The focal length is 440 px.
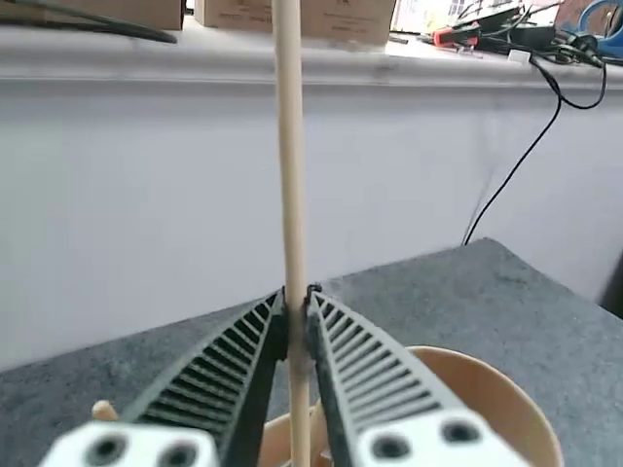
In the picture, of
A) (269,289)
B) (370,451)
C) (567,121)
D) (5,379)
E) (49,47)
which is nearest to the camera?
(370,451)

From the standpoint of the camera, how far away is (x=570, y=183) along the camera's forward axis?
2.387ft

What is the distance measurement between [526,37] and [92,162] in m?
0.517

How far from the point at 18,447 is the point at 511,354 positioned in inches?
17.47

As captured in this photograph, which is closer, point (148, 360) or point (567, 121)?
point (148, 360)

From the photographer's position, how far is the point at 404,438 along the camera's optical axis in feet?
0.240

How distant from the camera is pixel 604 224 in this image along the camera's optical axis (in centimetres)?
87.7

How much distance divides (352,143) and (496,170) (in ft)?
0.872

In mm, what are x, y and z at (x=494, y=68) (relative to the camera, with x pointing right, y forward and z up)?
(200, 482, 180)

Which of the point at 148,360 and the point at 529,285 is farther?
the point at 529,285

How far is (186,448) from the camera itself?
0.237 ft

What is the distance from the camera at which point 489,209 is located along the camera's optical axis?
0.647m

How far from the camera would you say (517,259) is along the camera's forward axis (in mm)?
644

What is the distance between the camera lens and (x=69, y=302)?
37.9 centimetres

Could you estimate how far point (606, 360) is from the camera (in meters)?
0.469

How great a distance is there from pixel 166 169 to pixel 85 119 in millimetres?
72

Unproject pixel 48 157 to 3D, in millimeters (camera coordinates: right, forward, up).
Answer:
(-189, 317, 55)
